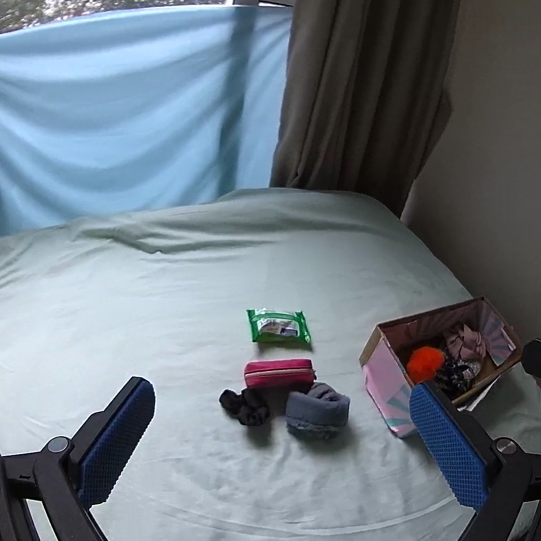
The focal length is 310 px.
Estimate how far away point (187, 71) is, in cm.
68.9
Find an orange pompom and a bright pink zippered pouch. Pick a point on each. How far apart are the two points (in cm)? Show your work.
Orange pompom: at (424, 363), depth ≈ 46.2 cm
Bright pink zippered pouch: at (298, 370), depth ≈ 42.4 cm
Difference in the image plane ≈ 21.5 cm
Depth difference = 46.2 − 42.4 = 3.8 cm
Total distance = √(difference in the image plane² + depth difference²) = √(21.5² + 3.8²) = 21.8 cm
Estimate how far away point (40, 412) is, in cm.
33.7
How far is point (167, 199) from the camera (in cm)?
96.7
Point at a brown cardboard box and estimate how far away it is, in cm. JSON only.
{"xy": [386, 347], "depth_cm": 43.1}
